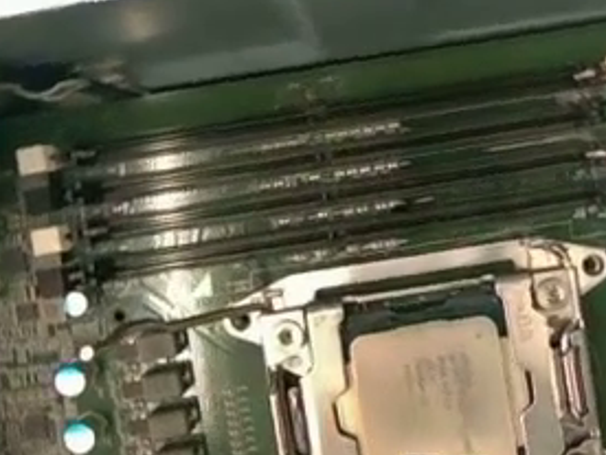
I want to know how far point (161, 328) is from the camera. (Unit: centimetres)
Point (161, 328) appears at a camera distance of 23.6 cm.

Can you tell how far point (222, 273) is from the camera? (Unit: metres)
Along the camera's viewing axis, point (222, 273) is 0.235 m out.

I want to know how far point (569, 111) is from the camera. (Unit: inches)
Point (569, 111) lies at roughly 8.6 in from the camera.

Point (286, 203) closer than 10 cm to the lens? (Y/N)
N.

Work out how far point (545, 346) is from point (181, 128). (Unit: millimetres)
The actual distance between point (545, 346) and point (181, 128) is close to 110 mm.

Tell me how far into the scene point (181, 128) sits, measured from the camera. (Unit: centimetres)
Looking through the camera, point (181, 128) is about 23.2 cm away.

